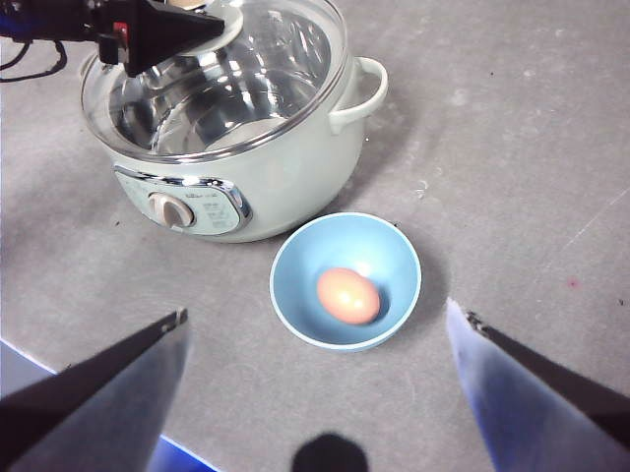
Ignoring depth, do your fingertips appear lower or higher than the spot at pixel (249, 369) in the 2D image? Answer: higher
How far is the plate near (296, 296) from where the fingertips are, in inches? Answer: 9.8 inches
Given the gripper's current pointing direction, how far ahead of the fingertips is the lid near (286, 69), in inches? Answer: 15.5 inches
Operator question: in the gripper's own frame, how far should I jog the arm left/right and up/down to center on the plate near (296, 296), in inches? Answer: left by 0.9 inches, then down by 4.5 inches
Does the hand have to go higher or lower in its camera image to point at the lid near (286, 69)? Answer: up
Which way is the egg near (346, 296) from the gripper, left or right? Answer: right
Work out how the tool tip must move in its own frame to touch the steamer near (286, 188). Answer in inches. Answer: left by 1.2 inches, then down by 1.1 inches, then forward by 9.8 inches
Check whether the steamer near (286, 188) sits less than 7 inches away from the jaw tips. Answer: no
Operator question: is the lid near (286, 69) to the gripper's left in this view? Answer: yes
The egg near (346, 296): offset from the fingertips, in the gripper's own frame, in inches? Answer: right by 0.8 inches, then down by 4.2 inches, then forward by 8.0 inches
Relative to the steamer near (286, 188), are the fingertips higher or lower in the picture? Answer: lower
